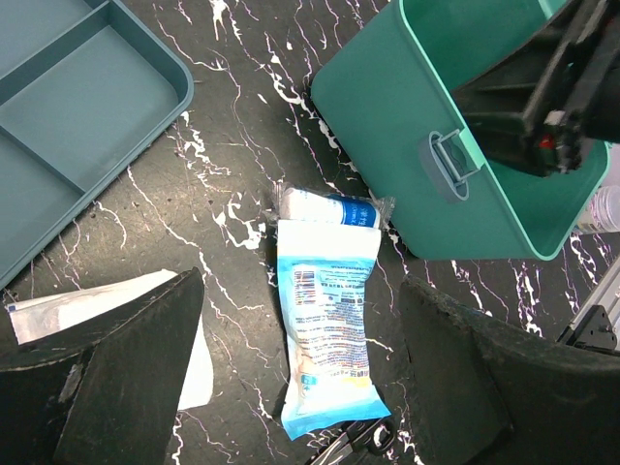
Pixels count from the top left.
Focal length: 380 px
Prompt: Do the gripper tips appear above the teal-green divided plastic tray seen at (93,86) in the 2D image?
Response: No.

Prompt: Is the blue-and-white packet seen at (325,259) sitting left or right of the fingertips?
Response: Pretty sure it's right.

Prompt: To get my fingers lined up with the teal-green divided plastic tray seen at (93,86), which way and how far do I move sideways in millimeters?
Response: I'd say 140mm to the left.

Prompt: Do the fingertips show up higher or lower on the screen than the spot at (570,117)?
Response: The fingertips are lower in the camera image.

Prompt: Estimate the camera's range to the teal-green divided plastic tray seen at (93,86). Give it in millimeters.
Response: It's 253mm away.

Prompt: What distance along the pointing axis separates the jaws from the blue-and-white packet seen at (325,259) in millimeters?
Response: Roughly 95mm.

